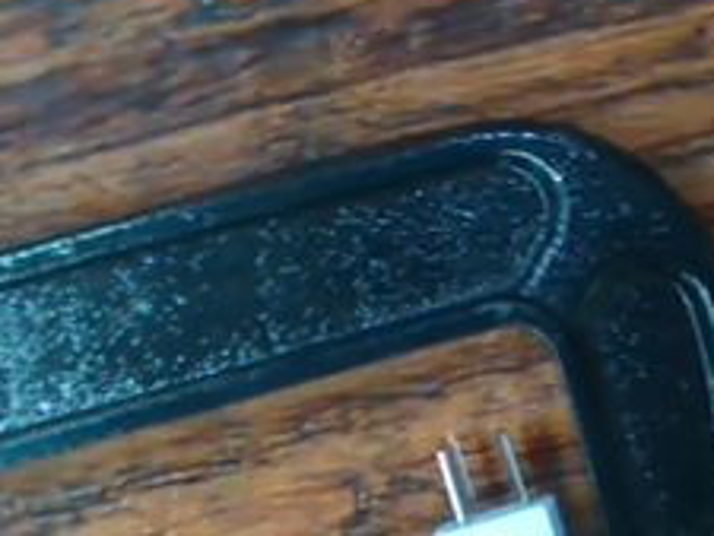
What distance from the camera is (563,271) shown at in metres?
0.31

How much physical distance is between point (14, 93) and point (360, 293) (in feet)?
0.30

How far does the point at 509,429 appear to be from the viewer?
12.77 inches

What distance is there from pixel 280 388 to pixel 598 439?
2.81 inches

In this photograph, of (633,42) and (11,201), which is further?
(11,201)

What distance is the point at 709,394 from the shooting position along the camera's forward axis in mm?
303

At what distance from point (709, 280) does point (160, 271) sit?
0.12 m

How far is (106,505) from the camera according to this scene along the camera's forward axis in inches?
13.39

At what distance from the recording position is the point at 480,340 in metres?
0.33

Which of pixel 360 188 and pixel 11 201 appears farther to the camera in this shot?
pixel 11 201

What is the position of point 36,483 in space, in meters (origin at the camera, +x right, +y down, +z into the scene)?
(-0.073, 0.050, 0.342)

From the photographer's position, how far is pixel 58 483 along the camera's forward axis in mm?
341

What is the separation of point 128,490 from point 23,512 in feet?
0.08

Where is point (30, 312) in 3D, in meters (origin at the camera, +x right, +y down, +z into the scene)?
(-0.071, 0.010, 0.329)

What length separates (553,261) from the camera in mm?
308

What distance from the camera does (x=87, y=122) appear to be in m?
0.34

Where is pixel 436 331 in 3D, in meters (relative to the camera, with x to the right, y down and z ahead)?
(0.017, 0.014, 0.313)

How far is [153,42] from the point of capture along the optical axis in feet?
1.09

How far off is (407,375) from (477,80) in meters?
0.07
